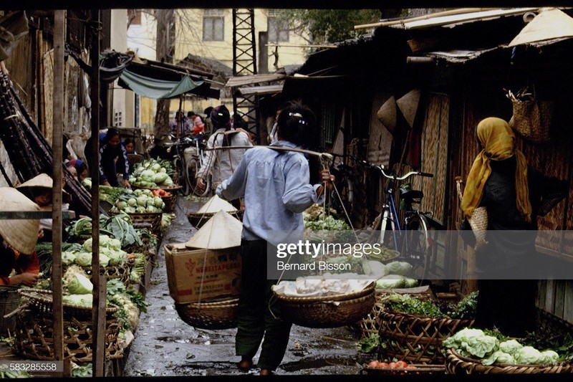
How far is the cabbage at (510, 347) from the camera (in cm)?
542.6
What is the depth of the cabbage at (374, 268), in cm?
907.8
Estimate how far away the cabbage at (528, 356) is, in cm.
529.3
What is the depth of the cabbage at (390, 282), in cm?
865.6
